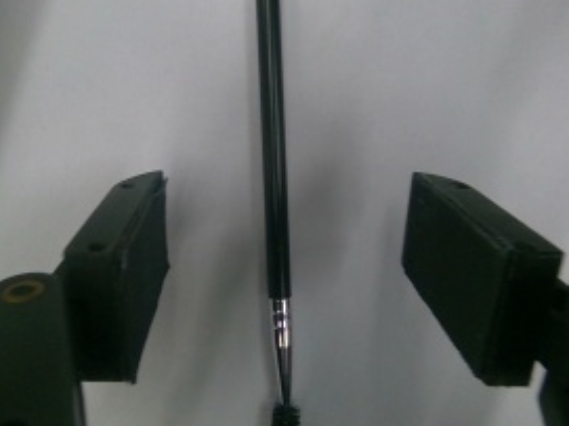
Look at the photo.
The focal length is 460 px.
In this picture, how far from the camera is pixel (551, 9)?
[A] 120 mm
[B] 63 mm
[A] 120 mm
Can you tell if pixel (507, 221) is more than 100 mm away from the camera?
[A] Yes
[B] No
[B] No
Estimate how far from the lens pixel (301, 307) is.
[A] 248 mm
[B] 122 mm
[B] 122 mm
